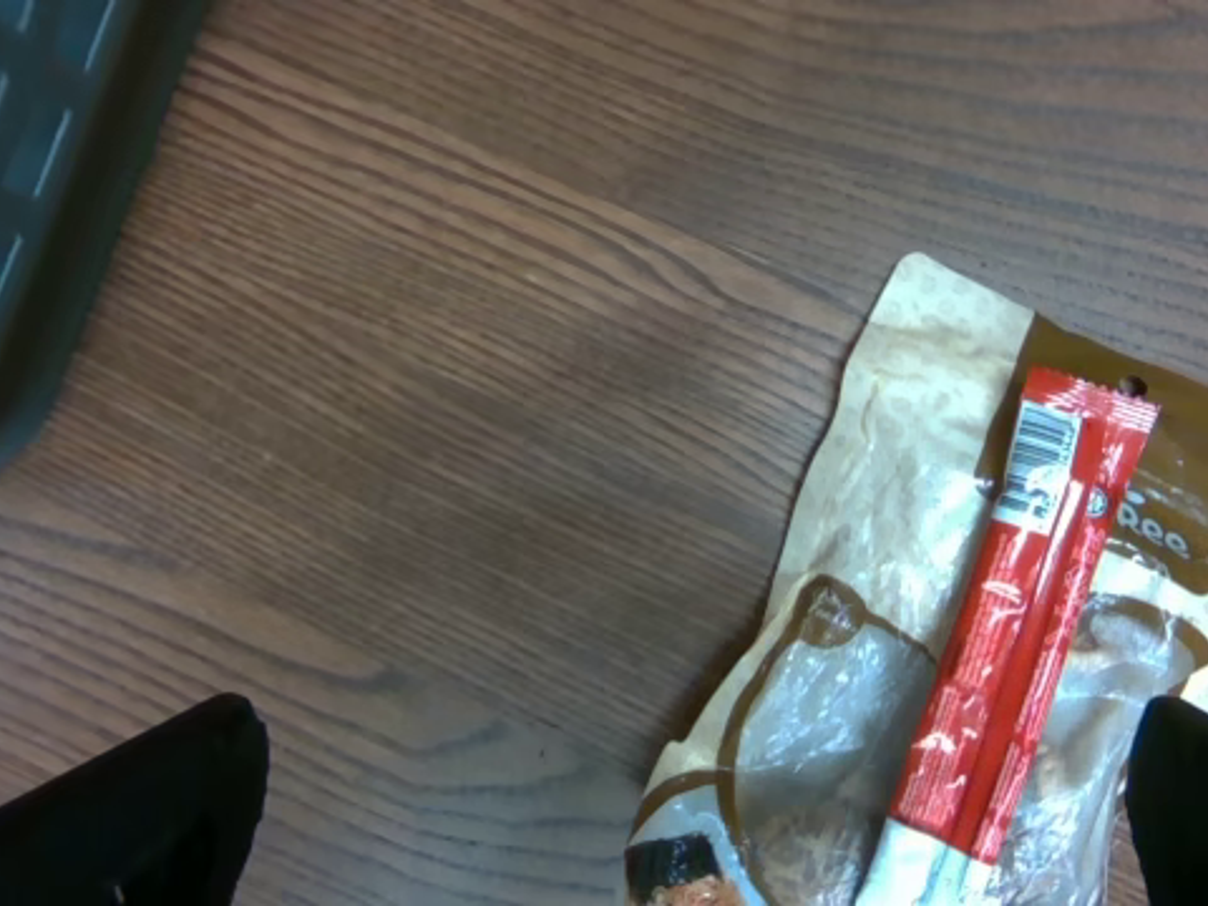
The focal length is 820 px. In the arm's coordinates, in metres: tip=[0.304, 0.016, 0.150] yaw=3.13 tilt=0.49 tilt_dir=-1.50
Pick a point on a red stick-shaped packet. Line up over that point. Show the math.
Red stick-shaped packet: pixel (1083, 426)
Where the gripper would land: (706, 582)
Offset right in the image ≈ 0.097 m
Offset up in the image ≈ 0.046 m
Image right, in the arm's axes = (cos(yaw), sin(yaw)) = (cos(3.13), sin(3.13)) = (-1.000, 0.012)
Image up, in the arm's axes = (-sin(yaw), cos(yaw)) = (-0.012, -1.000)
Move = offset right × image right + offset up × image up = 0.097 × (-1.000, 0.012) + 0.046 × (-0.012, -1.000) = (-0.098, -0.045) m
New position = tip + move = (0.304, 0.016) + (-0.098, -0.045) = (0.206, -0.029) m
Distance to move = √((-0.098)² + (-0.045)²) = 0.108 m
Lined up before the move (within 0.02 m)? 0.108 ≥ 0.02, so no
